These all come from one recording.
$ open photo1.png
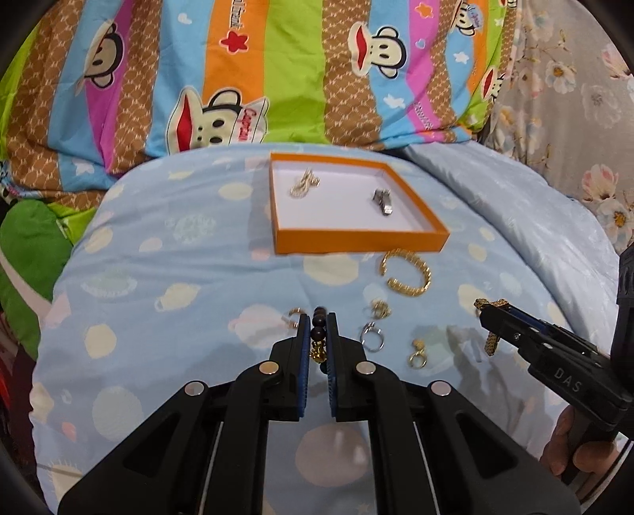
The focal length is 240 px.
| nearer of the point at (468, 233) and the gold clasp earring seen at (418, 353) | gold clasp earring seen at (418, 353) |
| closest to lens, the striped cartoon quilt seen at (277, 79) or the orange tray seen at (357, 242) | orange tray |
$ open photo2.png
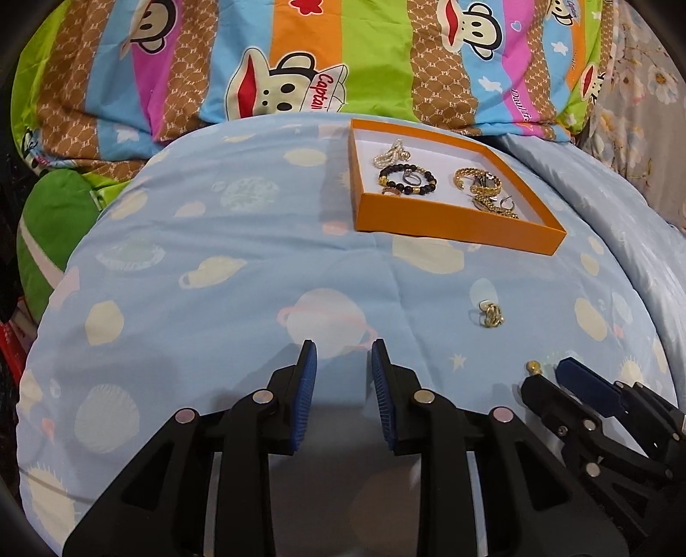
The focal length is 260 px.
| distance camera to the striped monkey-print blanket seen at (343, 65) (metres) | 0.365 |
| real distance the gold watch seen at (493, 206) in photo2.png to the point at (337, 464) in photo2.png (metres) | 0.262 |
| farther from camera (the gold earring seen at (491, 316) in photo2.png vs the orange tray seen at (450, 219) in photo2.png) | orange tray |
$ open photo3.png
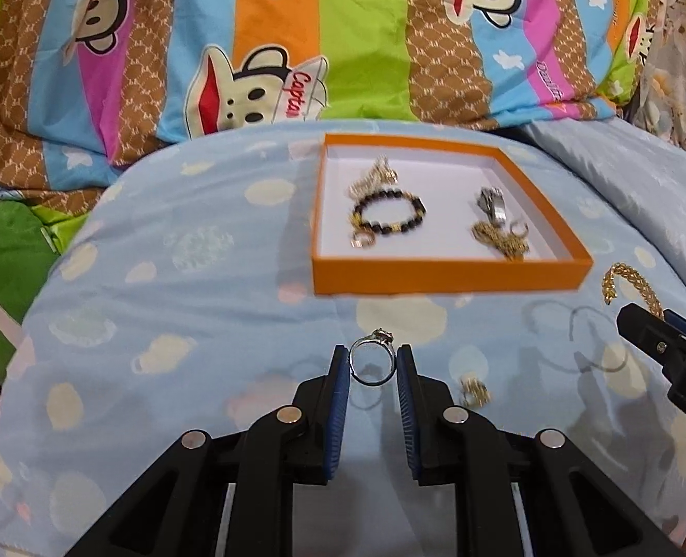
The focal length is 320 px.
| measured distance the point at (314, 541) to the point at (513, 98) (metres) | 0.636 |
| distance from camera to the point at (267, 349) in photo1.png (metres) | 0.170 |
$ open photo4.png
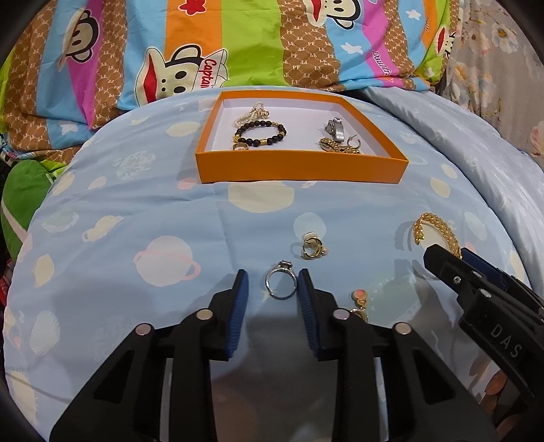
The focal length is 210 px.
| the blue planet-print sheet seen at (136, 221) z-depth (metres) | 0.150 |
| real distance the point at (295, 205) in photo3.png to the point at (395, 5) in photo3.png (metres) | 0.418 |
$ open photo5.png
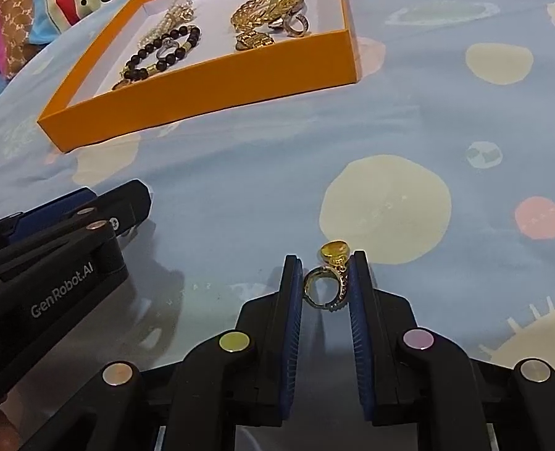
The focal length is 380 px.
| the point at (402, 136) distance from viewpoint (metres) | 0.152 |
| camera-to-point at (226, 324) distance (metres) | 0.133 |
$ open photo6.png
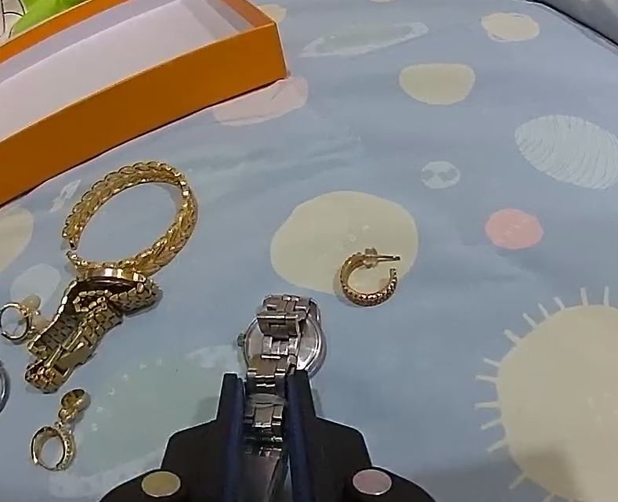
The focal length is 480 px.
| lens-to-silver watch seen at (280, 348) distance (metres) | 0.132 |
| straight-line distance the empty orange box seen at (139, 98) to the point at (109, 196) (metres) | 0.052 |
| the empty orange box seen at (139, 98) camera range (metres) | 0.213 |
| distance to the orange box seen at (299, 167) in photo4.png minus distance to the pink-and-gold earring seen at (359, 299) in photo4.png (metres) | 0.061 |
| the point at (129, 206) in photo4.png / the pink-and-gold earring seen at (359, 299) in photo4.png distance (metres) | 0.201 |
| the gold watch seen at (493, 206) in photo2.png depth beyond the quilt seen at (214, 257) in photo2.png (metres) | 0.071 |
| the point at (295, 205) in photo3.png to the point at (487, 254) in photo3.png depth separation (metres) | 0.039 |
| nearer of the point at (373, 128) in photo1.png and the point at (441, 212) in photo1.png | point at (441, 212) in photo1.png |
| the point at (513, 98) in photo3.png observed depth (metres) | 0.444 |
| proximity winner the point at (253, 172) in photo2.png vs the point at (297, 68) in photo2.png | point at (253, 172) in photo2.png |
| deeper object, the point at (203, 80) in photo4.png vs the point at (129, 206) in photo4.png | point at (203, 80) in photo4.png |
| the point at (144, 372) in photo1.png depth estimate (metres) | 0.133 |
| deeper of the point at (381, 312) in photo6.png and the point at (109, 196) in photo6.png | point at (109, 196) in photo6.png |
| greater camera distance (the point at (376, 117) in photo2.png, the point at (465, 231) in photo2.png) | point at (376, 117) in photo2.png |
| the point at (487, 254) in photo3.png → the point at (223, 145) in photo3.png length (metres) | 0.329 |
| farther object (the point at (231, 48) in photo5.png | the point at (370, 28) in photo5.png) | point at (231, 48) in photo5.png |
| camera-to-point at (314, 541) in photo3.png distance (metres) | 0.105 |
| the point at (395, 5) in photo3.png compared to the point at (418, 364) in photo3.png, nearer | point at (418, 364) in photo3.png |
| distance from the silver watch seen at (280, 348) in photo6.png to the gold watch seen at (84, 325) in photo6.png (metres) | 0.067 |
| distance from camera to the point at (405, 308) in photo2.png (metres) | 0.151 |
